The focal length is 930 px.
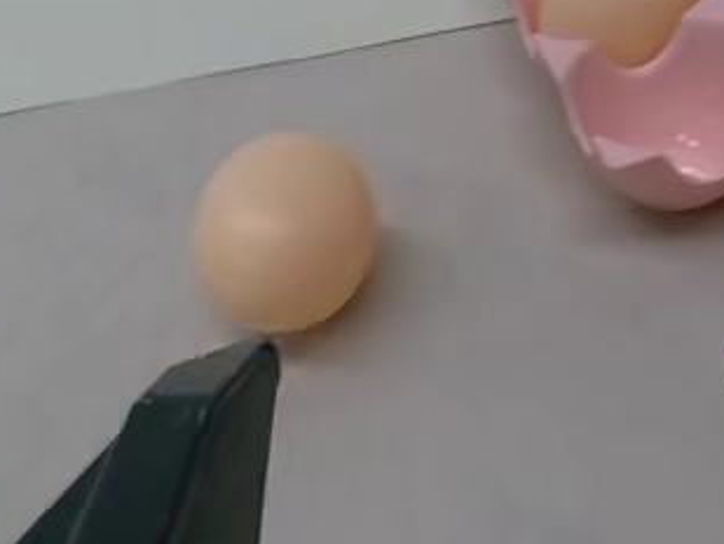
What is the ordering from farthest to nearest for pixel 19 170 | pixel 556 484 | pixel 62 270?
pixel 19 170
pixel 62 270
pixel 556 484

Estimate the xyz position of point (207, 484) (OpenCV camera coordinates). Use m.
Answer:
(-0.012, 0.016, 0.071)

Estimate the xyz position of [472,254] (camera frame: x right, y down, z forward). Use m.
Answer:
(0.027, -0.004, 0.220)

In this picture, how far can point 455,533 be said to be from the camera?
163 mm

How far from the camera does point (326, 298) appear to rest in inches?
7.75

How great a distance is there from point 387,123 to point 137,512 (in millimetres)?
210

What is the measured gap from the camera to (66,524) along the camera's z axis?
2.70 inches

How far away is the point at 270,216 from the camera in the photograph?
0.19 metres

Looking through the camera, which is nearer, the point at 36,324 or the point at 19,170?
the point at 36,324

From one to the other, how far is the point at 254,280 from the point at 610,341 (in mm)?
76

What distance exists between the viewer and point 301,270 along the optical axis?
191 millimetres

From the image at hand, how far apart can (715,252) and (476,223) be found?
0.187 ft

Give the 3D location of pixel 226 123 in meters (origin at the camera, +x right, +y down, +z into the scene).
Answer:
(-0.040, -0.044, 0.279)

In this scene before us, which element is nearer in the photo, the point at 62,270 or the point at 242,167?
the point at 242,167

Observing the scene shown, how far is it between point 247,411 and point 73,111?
0.24 metres

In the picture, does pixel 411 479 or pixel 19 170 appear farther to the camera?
pixel 19 170

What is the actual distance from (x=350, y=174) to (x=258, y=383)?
11.6 centimetres

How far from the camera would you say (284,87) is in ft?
0.95

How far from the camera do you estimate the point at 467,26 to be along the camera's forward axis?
0.30m

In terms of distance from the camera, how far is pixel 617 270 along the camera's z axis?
0.21m

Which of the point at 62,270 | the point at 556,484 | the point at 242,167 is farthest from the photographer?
the point at 62,270

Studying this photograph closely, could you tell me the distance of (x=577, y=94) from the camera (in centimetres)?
21.9
